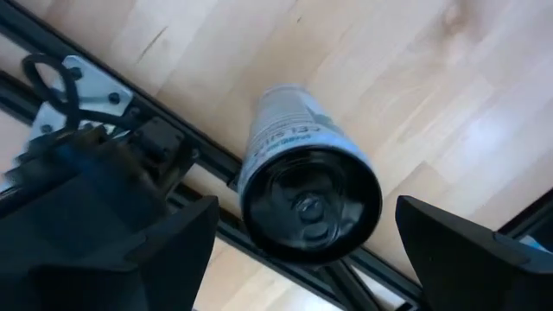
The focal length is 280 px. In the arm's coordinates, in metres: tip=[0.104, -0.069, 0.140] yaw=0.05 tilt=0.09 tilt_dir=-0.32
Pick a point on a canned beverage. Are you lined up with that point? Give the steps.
Canned beverage: at (307, 176)
Spot straight below the gripper: (304, 207)
Gap right in the picture ≈ 0.000 m
Gap up in the picture ≈ 0.015 m
Picture right, in the arm's axes = (cos(yaw), sin(yaw)) = (cos(0.05), sin(0.05)) = (0.999, 0.050)
Picture up, in the arm's axes = (-sin(yaw), cos(yaw)) = (-0.050, 0.999)
Move = gap right × picture right + gap up × picture up = 0.000 × (0.999, 0.050) + 0.015 × (-0.050, 0.999) = (-0.001, 0.015) m
New position = tip + move = (0.104, -0.069) + (-0.001, 0.015) = (0.103, -0.054) m
Length of the move = √((-0.001)² + 0.015²) = 0.015 m
Lined up (within 0.02 m)? 0.015 < 0.02, so yes
